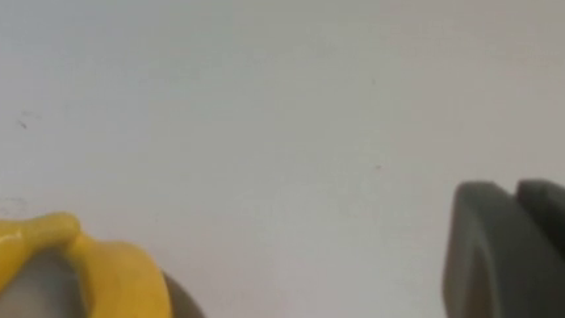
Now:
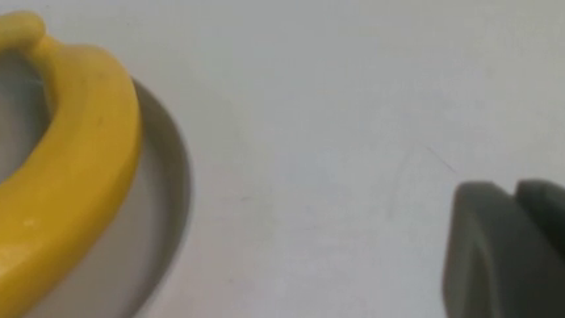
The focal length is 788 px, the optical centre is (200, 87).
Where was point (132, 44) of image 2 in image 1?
[161, 233]
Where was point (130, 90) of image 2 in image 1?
[162, 286]
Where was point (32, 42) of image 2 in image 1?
[68, 241]
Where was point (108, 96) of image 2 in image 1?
[141, 294]
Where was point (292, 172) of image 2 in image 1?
out of view
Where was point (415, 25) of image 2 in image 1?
[434, 206]
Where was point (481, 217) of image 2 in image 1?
on the gripper
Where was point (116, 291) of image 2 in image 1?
out of view
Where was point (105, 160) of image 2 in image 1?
out of view
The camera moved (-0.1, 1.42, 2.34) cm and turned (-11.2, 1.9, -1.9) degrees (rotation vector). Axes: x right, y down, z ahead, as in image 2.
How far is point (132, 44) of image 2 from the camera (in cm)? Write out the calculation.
In image 1: (161, 233)
Lens distortion: small
Corrected for the turn = (161, 233) rotated by (11.2, -1.9, 1.9) degrees = (133, 76)
Shift in y = 76 - 44 = 32 px
Pixels from centre = 76 - 87 = -11 px
Depth = (focal length * move down - pixels from centre * move ahead) / shift = (788 * 1.42 - (-11) * 2.34) / 32 = (1118.96 - (-25.74)) / 32 = 1144.7 / 32 = 35.8 cm
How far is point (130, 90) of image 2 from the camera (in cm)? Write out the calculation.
In image 1: (162, 286)
Lens distortion: small
Corrected for the turn = (162, 286) rotated by (11.2, -1.9, 1.9) degrees = (133, 126)
Shift in y = 126 - 90 = 36 px
Pixels from centre = 126 - 87 = 39 px
Depth = (focal length * move down - pixels from centre * move ahead) / shift = (788 * 1.42 - 39 * 2.34) / 36 = (1118.96 - 91.26) / 36 = 1027.7 / 36 = 28.5 cm
